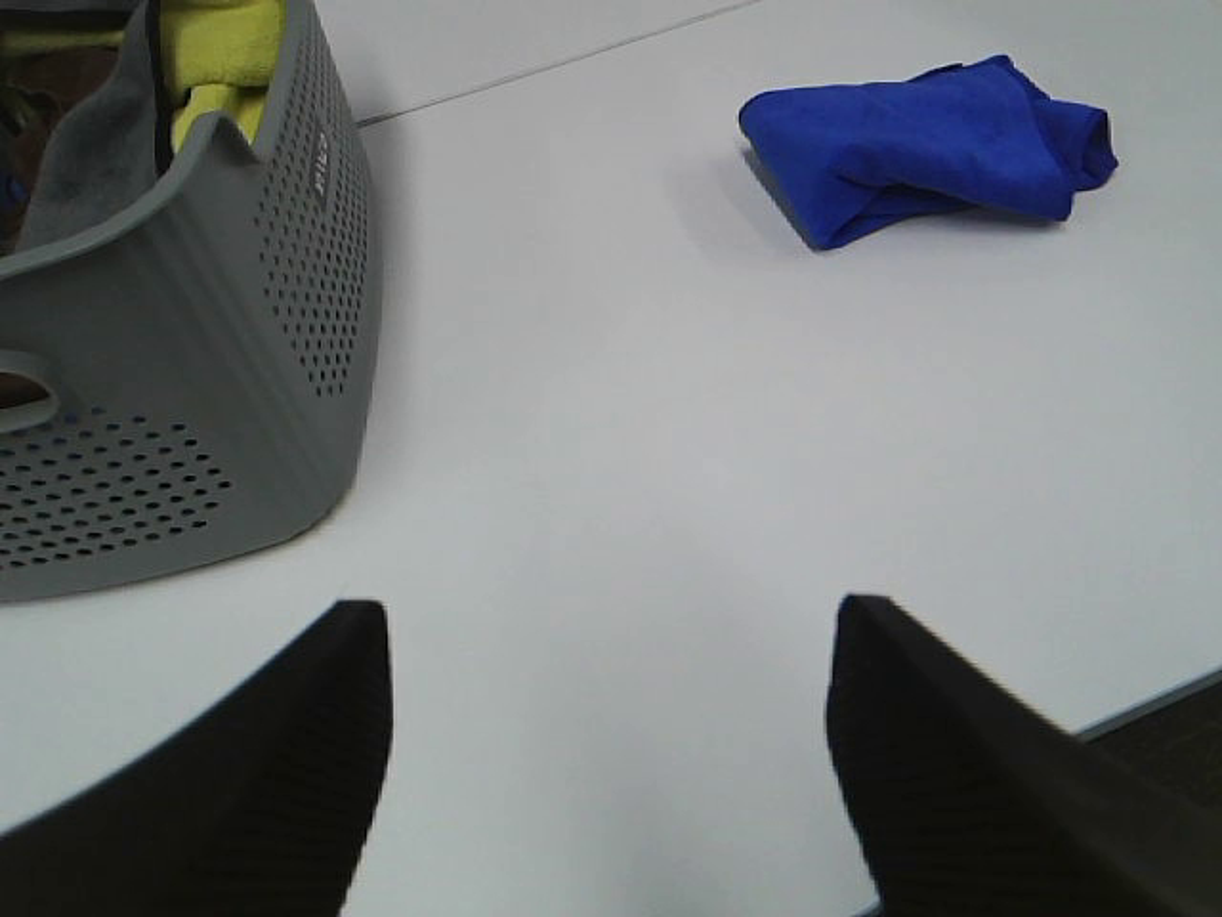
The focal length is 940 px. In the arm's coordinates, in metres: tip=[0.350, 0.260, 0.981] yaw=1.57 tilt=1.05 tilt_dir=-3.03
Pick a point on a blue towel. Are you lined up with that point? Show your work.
Blue towel: pixel (867, 157)
Spot straight below the gripper: below the picture
Offset right in the picture ≈ 0.106 m
Offset up in the picture ≈ 0.371 m
Picture right, in the arm's axes = (cos(yaw), sin(yaw)) = (cos(1.57), sin(1.57)) = (0.001, 1.000)
Picture up, in the arm's axes = (-sin(yaw), cos(yaw)) = (-1.000, 0.001)
Move = offset right × picture right + offset up × picture up = 0.106 × (0.001, 1.000) + 0.371 × (-1.000, 0.001) = (-0.371, 0.106) m
Goal = tip + move = (0.350, 0.260) + (-0.371, 0.106) = (-0.021, 0.366) m
Length of the move = √((-0.371)² + 0.106²) = 0.386 m
Lined up (within 0.02 m)? 0.386 ≥ 0.02, so no
